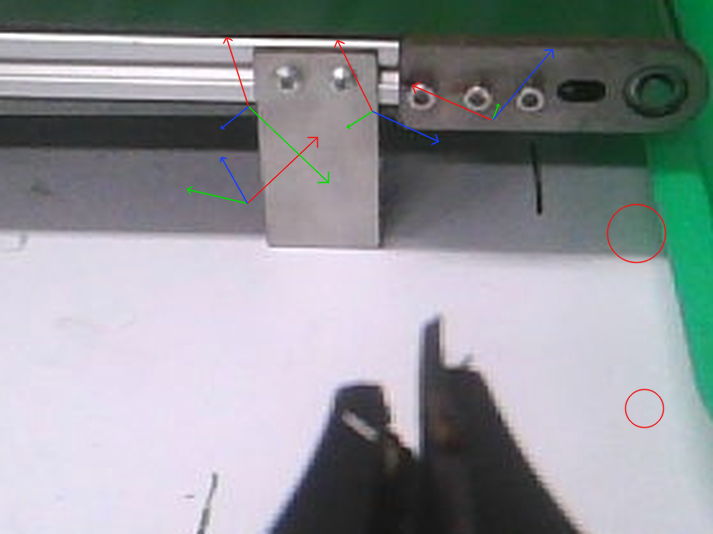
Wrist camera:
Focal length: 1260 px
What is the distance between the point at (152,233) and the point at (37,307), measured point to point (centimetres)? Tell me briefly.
Estimated: 4.2 centimetres.
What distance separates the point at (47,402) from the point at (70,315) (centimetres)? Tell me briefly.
Looks like 3.2 centimetres.
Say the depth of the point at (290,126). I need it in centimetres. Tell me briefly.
The camera is 34.5 centimetres from the point at (290,126).
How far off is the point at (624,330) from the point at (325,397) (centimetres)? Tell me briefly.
Estimated: 8.4 centimetres.
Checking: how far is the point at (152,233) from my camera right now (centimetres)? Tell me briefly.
38.0 centimetres from the camera.
